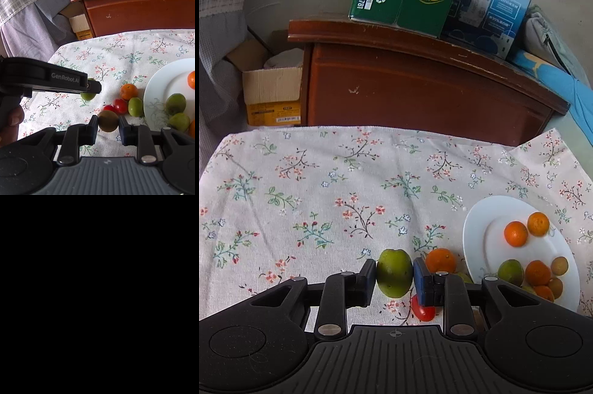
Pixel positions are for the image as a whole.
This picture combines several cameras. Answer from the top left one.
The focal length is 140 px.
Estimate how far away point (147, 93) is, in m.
0.215
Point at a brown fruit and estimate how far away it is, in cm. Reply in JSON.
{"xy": [108, 121], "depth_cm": 13.2}
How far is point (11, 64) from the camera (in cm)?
8.5
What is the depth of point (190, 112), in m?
0.178
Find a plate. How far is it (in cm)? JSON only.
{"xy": [163, 79], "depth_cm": 23.0}
